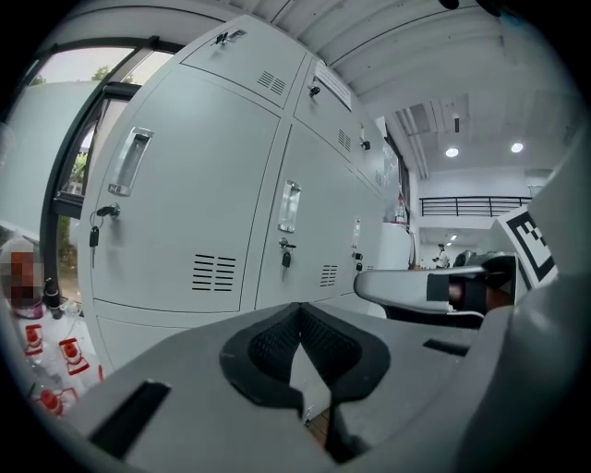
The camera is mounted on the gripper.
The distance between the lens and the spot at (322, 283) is 365 millimeters.
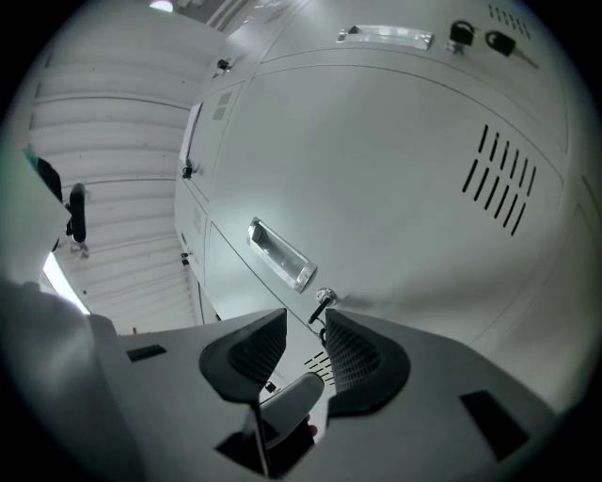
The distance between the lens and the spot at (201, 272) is 382 millimeters.
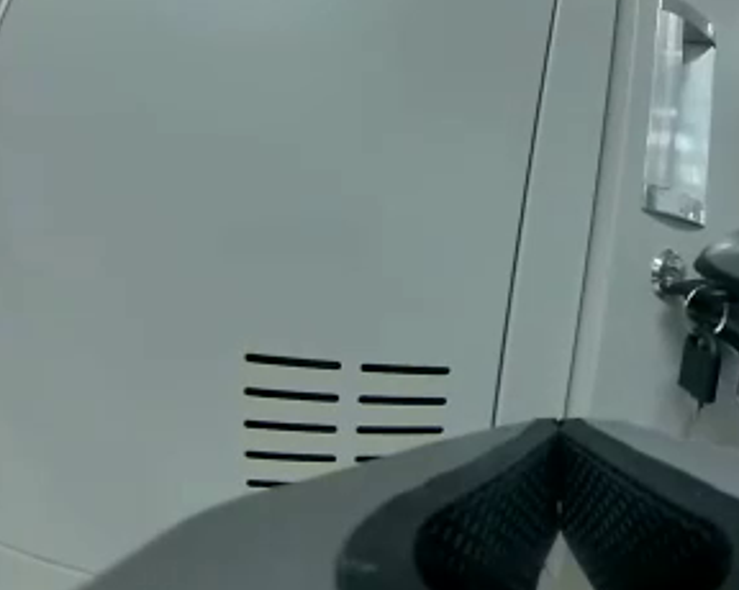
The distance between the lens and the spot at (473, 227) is 125 millimeters.
